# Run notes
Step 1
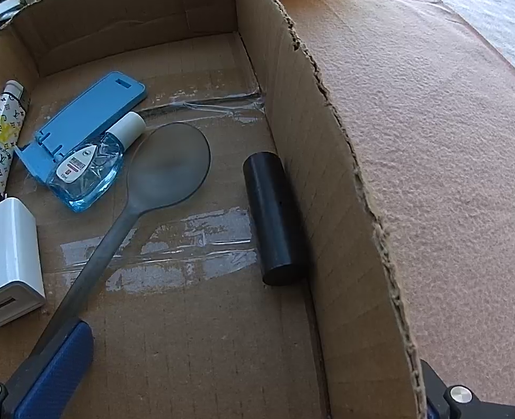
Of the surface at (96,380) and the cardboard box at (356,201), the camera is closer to the cardboard box at (356,201).
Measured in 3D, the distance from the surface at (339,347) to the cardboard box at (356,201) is 4.4 centimetres.
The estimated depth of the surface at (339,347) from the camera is 8.8 centimetres.
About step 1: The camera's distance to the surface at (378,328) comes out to 6.4 centimetres.
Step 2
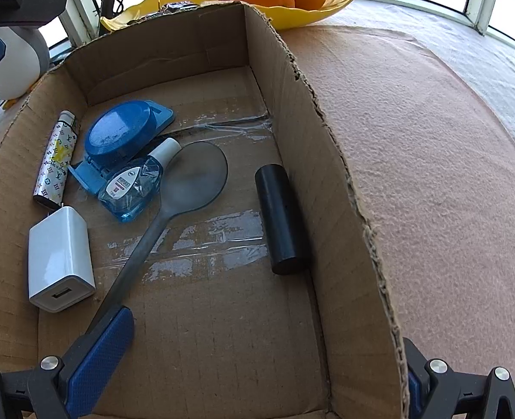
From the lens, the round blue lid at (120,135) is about 13.7 centimetres away.
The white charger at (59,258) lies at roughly 9.7 centimetres from the camera.
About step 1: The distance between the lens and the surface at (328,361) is 9.7 centimetres.
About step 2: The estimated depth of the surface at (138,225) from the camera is 13.0 centimetres.
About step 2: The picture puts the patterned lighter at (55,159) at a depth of 13.9 centimetres.
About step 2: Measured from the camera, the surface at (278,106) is 13.5 centimetres away.
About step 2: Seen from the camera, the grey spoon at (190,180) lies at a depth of 14.1 centimetres.
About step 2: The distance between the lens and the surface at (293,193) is 12.1 centimetres.
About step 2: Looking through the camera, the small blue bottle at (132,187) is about 12.6 centimetres away.
